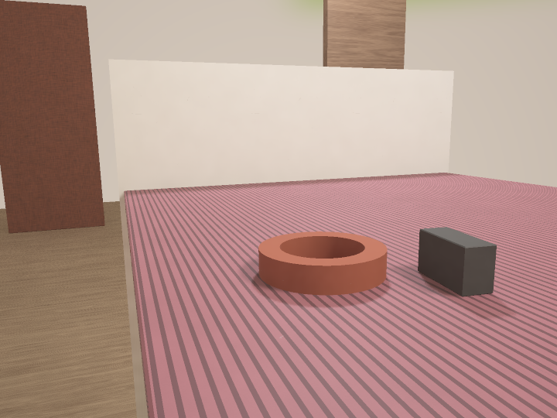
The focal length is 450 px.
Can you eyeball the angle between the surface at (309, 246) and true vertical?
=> 0°
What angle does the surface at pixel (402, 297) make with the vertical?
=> 90°
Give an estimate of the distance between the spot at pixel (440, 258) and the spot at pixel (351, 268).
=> 7.8 centimetres
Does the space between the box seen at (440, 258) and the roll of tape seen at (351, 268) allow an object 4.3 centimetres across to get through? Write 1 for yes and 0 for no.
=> 0
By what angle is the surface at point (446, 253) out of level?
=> 90°
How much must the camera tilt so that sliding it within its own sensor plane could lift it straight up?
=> 10°
